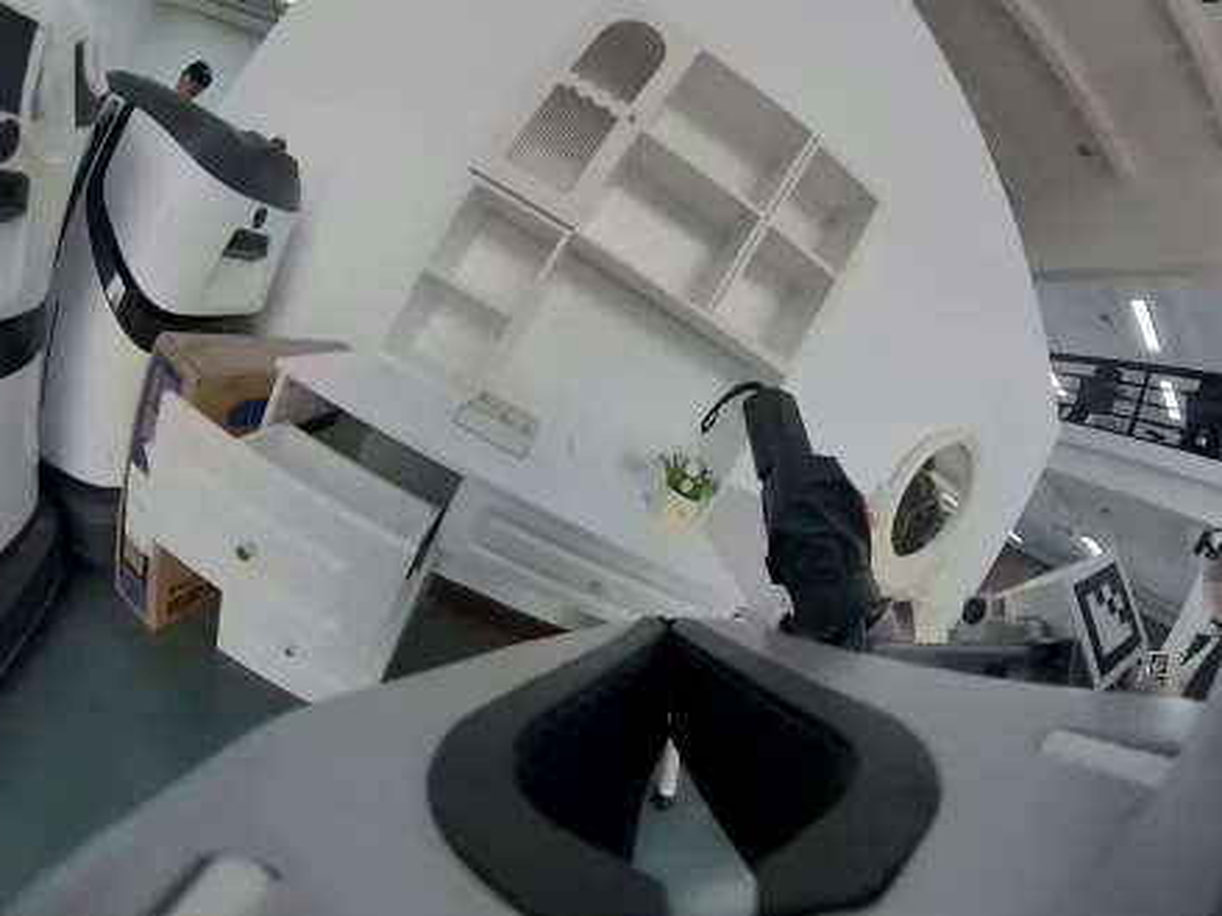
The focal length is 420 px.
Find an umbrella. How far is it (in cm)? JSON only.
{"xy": [811, 522], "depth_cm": 20.7}
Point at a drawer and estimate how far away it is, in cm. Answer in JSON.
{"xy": [296, 522], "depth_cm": 39.8}
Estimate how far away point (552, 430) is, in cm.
130.7
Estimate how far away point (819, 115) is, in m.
1.320
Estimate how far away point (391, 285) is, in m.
1.128
